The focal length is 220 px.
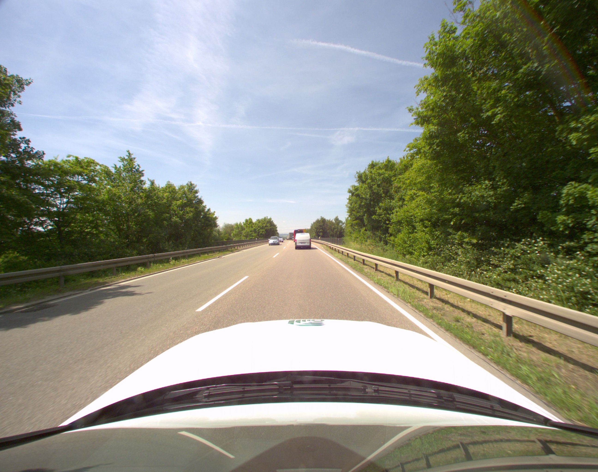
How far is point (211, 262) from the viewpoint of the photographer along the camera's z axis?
45.7 feet

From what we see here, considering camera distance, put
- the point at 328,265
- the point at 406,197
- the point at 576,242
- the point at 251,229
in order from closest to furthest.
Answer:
the point at 576,242, the point at 328,265, the point at 406,197, the point at 251,229

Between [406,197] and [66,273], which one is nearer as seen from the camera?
[66,273]

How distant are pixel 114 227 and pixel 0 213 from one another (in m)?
6.08

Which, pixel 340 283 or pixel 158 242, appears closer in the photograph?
pixel 340 283

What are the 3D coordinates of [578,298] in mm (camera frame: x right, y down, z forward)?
(5425, 1242, 4416)

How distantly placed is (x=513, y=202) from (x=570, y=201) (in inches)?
42.6

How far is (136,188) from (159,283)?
11613 millimetres

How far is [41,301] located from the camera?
5.61 meters

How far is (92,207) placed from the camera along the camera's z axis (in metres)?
12.1

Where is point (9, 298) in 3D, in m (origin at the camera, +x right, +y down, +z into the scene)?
(-8.47, 1.83, 6.46)

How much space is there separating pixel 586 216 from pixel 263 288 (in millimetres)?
7316

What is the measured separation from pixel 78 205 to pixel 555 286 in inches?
728

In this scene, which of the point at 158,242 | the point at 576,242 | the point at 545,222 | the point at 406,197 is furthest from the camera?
the point at 158,242

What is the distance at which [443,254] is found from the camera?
8775mm

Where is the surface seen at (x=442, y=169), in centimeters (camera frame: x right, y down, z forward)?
(498, -231, 803)

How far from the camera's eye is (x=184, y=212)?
2057 cm

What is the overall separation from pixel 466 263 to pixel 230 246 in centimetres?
2143

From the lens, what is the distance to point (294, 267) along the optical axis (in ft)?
35.3

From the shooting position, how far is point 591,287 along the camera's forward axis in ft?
14.3

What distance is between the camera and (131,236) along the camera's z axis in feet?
55.4

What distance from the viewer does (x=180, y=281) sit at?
800 cm

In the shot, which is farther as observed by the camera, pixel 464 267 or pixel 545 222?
pixel 464 267
